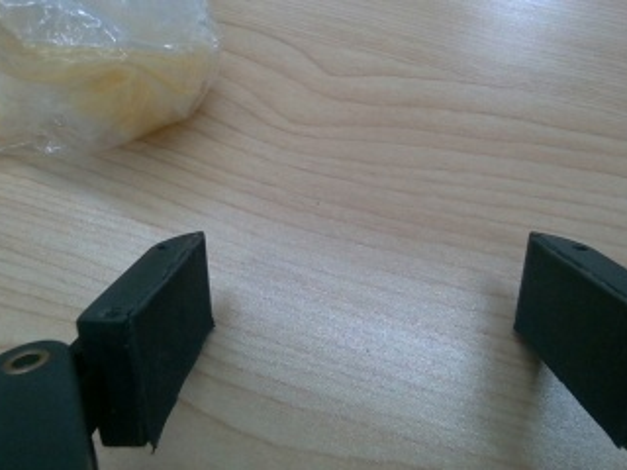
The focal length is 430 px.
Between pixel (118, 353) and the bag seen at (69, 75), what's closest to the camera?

pixel (118, 353)

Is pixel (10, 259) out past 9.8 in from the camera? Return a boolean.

false

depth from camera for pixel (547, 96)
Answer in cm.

13.9

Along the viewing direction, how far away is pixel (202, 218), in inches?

4.7

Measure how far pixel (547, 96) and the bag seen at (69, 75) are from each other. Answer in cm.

14.2

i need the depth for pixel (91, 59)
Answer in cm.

10.5

